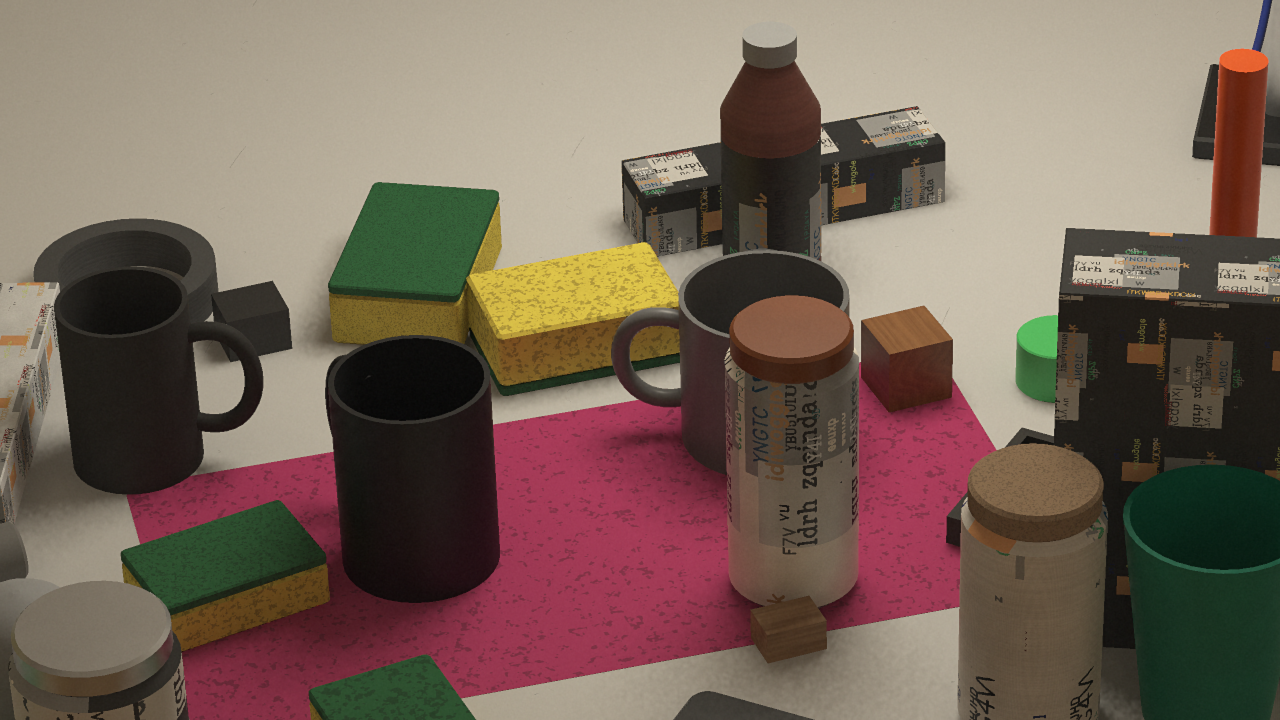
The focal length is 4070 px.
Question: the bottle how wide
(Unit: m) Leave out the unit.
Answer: 0.06

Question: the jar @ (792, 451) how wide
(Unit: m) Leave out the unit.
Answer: 0.07

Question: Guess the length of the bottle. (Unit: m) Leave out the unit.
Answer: 0.13

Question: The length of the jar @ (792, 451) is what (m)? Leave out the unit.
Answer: 0.15

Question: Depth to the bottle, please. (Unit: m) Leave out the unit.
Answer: 2.24

